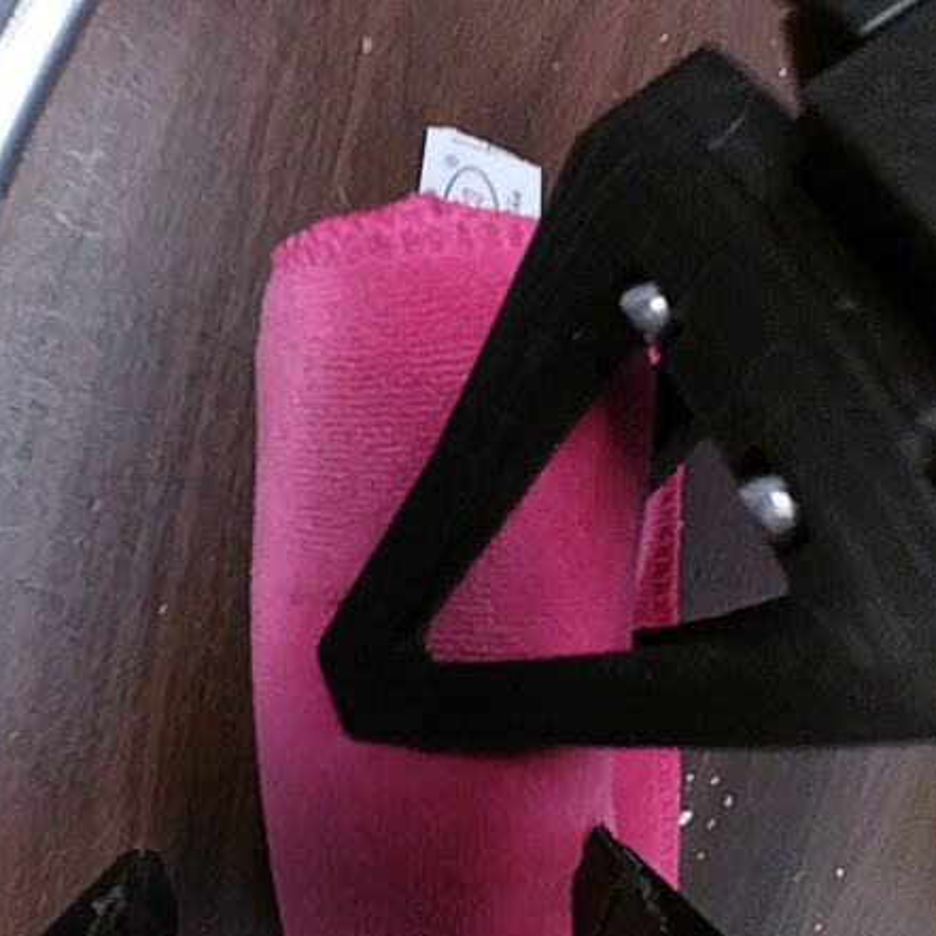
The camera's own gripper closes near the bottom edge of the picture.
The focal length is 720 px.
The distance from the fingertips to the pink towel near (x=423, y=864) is 0.008 meters.
